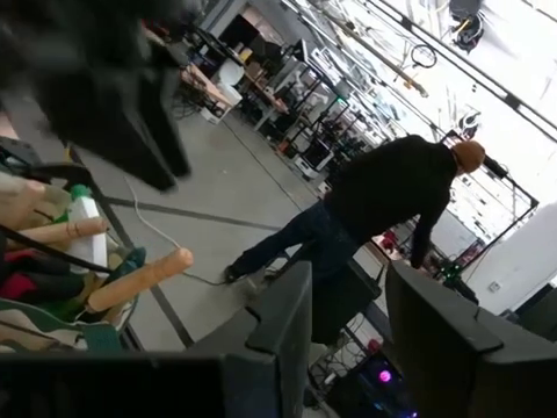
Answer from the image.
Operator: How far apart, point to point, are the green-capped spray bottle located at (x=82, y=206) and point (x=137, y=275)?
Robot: approx 105 mm
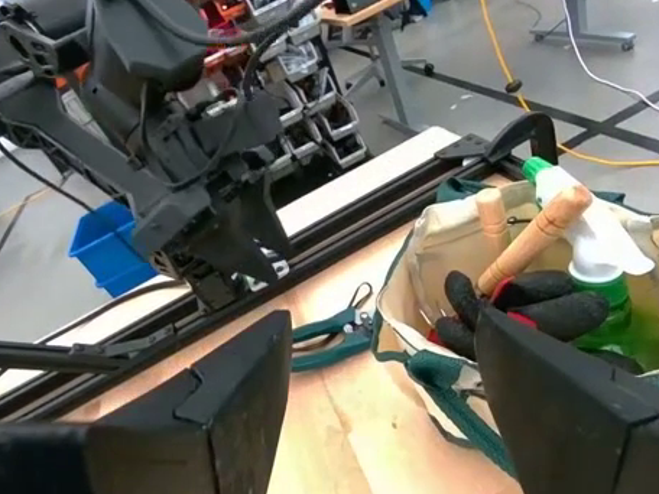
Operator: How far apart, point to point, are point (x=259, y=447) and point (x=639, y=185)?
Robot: approx 1970 mm
